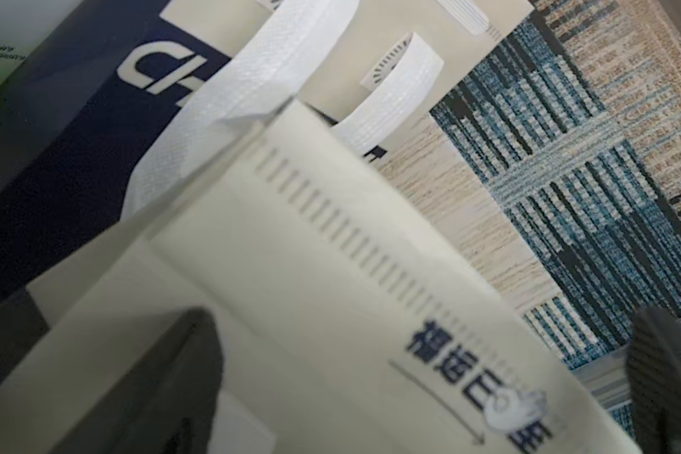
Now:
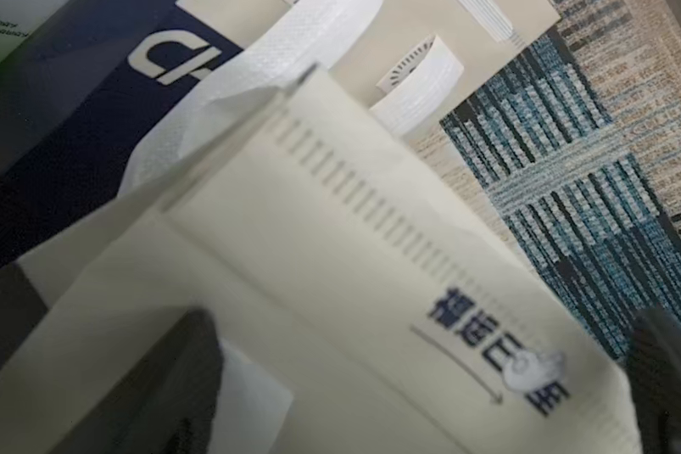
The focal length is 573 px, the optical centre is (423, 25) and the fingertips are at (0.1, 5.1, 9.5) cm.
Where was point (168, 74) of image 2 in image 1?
[157, 84]
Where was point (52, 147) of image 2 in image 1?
[49, 162]
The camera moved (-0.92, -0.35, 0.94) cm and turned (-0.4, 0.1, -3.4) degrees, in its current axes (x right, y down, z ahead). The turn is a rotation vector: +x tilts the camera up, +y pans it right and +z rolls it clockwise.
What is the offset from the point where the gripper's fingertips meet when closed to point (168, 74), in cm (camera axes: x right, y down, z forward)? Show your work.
In image 1: (157, 84)
Lens distortion: small
Without the rotation = (157, 84) rotated by (0.4, -0.1, 3.4) degrees = (153, 64)
Disparity in x = 153 - 168 = -15 px
Pixels from centre = 153 - 423 = -270 px
Depth = (focal length * move right - pixels from centre * move ahead) / disparity = (573 * (-0.92) - (-270) * 0.94) / (-15) = (-527.16 - (-253.8)) / (-15) = -273.36 / (-15) = 18.2 cm
Right of the camera: about -8.1 cm
Down from the camera: about 1.4 cm
From the fingertips = (right, down, depth) - fingertips = (-8.1, 1.4, 18.2) - (0.1, 5.1, 9.5) = (-8.2, -3.7, 8.7) cm
Is that point where the fingertips would close? no
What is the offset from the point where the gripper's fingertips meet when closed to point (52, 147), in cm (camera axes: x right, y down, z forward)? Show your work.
In image 1: (49, 162)
Lens distortion: small, but non-square pixels can throw off triangulation
Depth: about 19.4 cm
Right of the camera: about -12.6 cm
Down from the camera: about 3.8 cm
From the fingertips = (right, down, depth) - fingertips = (-12.6, 3.8, 19.4) - (0.1, 5.1, 9.5) = (-12.7, -1.3, 9.9) cm
Is that point where the fingertips would close? no
